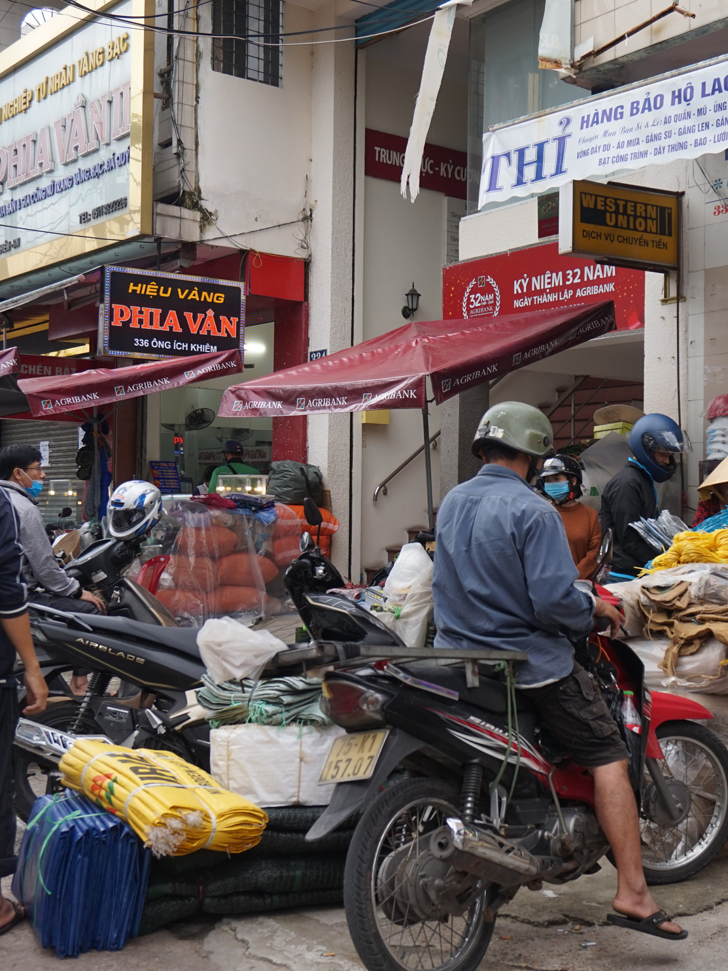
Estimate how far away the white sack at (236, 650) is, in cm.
435.5
